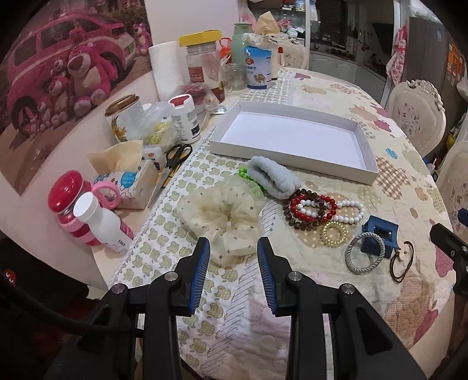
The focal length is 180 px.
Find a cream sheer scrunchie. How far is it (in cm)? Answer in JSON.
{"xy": [221, 212], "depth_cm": 24.2}
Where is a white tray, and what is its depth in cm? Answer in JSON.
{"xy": [324, 143], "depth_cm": 35.7}
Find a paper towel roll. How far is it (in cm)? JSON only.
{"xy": [163, 54], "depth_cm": 34.3}
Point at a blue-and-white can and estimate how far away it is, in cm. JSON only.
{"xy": [257, 58], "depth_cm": 49.3}
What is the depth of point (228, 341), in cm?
15.9
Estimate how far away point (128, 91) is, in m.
0.336
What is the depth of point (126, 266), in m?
0.219
